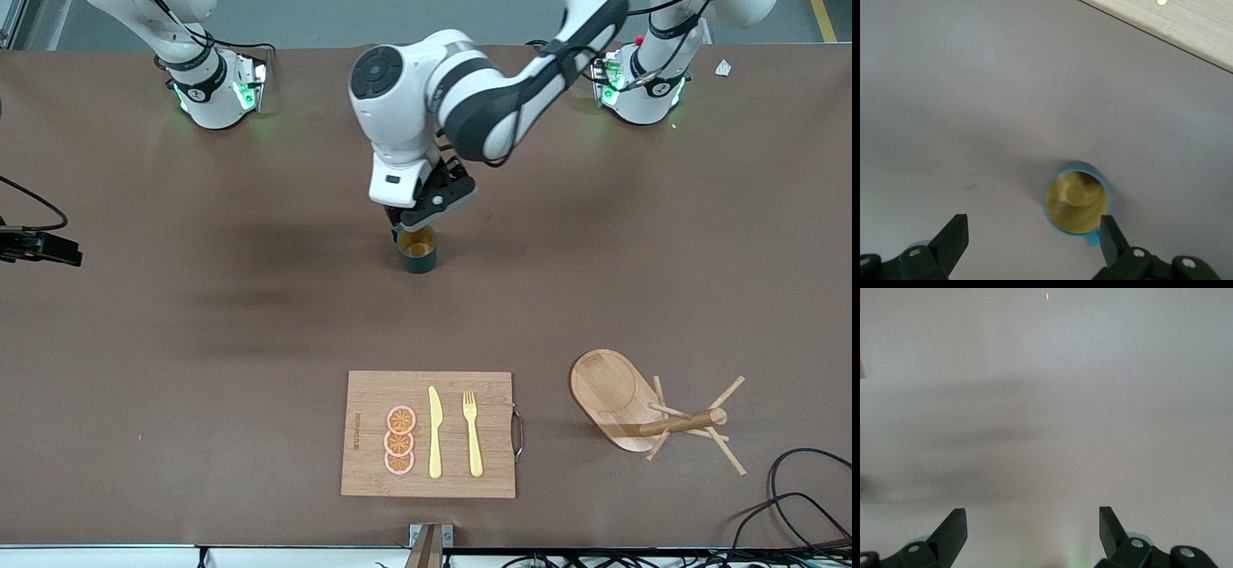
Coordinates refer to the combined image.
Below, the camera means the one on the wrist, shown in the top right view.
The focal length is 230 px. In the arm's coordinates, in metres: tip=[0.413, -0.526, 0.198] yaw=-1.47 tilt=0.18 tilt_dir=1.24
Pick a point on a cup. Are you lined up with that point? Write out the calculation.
Cup: pixel (1077, 199)
Going straight down, the gripper lands at: (1062, 179)
Gap right in the picture ~ 0.023 m
Gap up in the picture ~ -0.031 m
Picture right, in the arm's axes = (cos(yaw), sin(yaw)) = (cos(-1.47), sin(-1.47)) = (0.101, -0.995)
Picture up, in the arm's axes = (-sin(yaw), cos(yaw)) = (0.995, 0.101)
Move = gap right * picture right + gap up * picture up = 0.023 * (0.101, -0.995) + (-0.031) * (0.995, 0.101) = (-0.029, -0.026) m
New position = tip + move = (0.413, -0.526) + (-0.029, -0.026) = (0.384, -0.552) m
Distance to move = sqrt((-0.029)**2 + (-0.026)**2) = 0.039 m
Lined up (within 0.02 m)? 0.039 >= 0.02, so no
